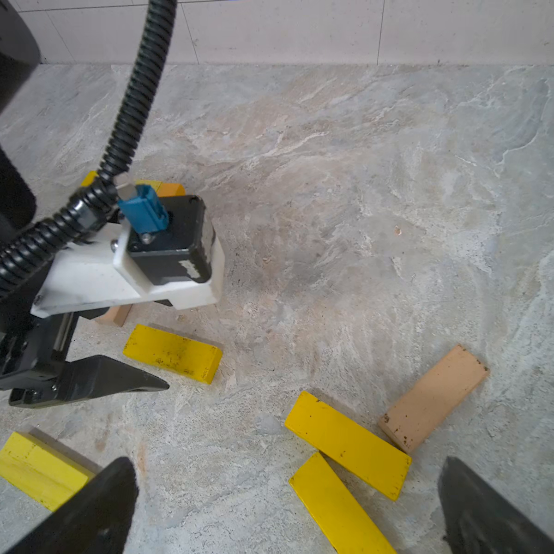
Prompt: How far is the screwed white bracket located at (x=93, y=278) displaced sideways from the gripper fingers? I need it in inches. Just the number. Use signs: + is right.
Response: -3.6

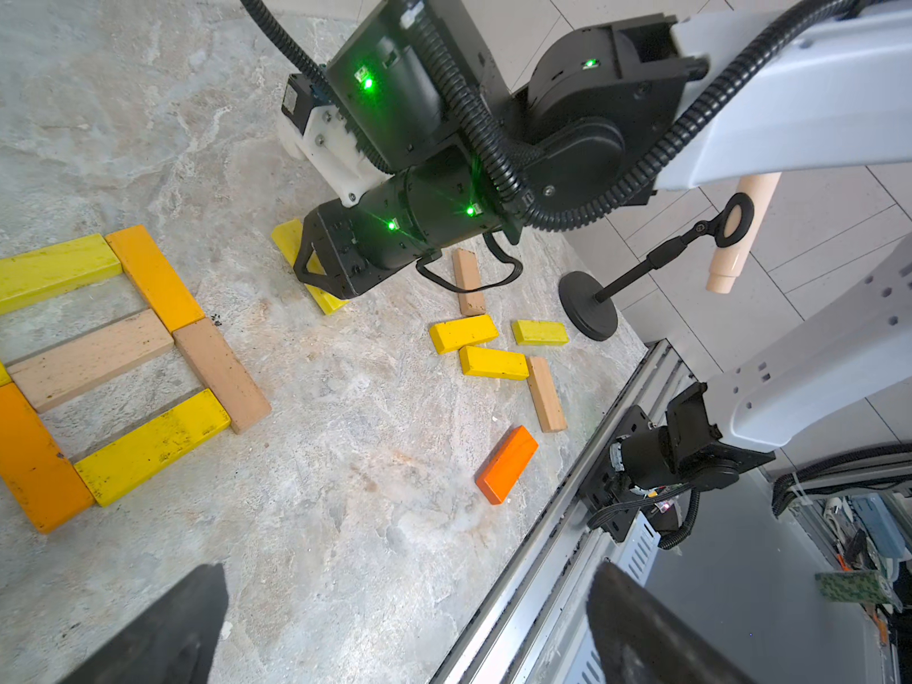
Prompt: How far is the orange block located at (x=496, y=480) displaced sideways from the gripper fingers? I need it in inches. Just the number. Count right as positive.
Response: +3.5

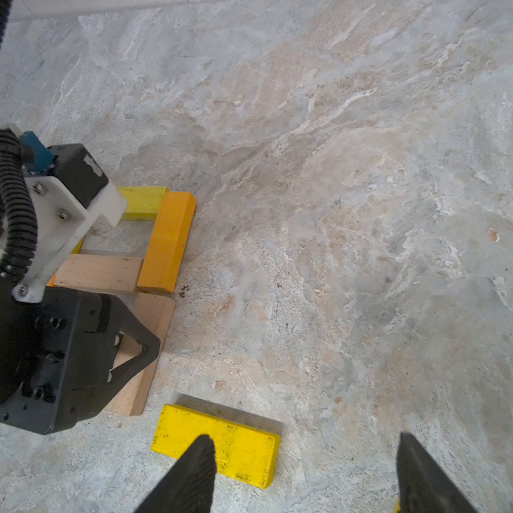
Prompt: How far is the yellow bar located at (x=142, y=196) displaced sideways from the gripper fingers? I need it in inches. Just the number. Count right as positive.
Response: -6.4

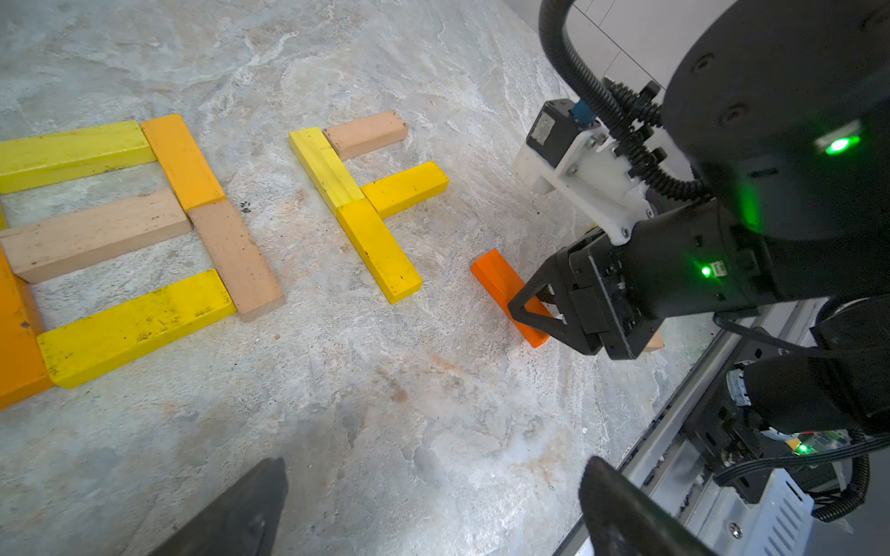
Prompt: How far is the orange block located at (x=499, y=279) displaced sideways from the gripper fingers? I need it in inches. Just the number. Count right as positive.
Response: +2.4

